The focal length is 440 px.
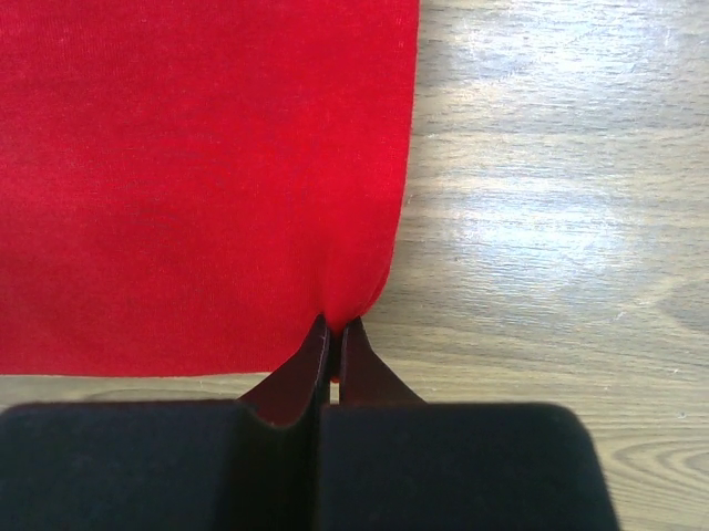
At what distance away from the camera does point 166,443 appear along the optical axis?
1.27 inches

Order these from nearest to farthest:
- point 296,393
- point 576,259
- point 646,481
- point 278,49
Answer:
point 296,393 → point 278,49 → point 576,259 → point 646,481

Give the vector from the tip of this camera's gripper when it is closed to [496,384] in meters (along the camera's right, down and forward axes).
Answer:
(0.057, 0.023, 0.011)

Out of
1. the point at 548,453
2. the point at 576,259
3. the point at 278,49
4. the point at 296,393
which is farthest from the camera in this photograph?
the point at 576,259

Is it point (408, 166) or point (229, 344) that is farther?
point (229, 344)

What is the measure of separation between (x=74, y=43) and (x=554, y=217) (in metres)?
0.144

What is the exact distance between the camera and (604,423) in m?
0.163

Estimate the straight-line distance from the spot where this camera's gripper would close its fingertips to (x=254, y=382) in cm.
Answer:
4.7

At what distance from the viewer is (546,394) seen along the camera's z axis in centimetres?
16.0

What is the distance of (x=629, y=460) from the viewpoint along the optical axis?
0.559 feet

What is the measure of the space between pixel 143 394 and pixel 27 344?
45 millimetres

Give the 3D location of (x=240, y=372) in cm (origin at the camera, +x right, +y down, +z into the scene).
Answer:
(-4.3, 3.9, 16.0)

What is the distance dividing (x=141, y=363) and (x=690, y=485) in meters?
0.221

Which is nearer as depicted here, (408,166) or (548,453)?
(548,453)

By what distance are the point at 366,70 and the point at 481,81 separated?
32mm

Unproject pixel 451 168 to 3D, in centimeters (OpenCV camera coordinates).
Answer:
(2.8, -2.9, 12.8)

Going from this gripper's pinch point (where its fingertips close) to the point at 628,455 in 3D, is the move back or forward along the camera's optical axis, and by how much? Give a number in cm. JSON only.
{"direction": "forward", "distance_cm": 2.0}

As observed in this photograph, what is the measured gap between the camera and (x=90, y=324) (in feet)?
0.503

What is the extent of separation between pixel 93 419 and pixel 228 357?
128 millimetres

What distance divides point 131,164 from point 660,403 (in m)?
0.199

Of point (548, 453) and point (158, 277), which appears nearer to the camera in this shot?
point (548, 453)

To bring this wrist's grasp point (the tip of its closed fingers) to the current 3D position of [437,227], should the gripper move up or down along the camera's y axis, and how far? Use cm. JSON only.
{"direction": "up", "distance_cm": 3.2}

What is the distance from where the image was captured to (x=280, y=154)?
12.6 centimetres

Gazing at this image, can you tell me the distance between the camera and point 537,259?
0.138m

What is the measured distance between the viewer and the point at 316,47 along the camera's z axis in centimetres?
11.3

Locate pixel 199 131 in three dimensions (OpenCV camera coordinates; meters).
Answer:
(-0.045, -0.039, 0.124)

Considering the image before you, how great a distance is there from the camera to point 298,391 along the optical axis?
85 mm
